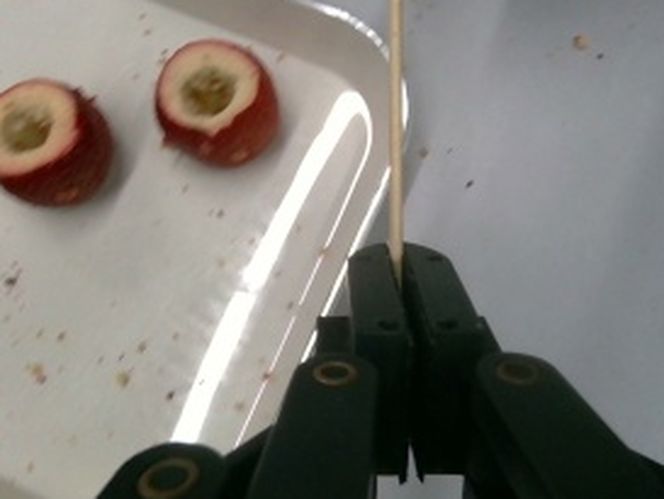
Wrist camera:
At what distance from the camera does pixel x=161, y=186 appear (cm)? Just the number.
14.5

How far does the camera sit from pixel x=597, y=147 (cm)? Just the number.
14.4

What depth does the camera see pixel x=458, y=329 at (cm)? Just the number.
7.3

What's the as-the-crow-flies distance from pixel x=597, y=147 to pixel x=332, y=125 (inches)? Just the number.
2.9

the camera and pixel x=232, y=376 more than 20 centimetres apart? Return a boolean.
False

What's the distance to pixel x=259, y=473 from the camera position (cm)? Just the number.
5.2

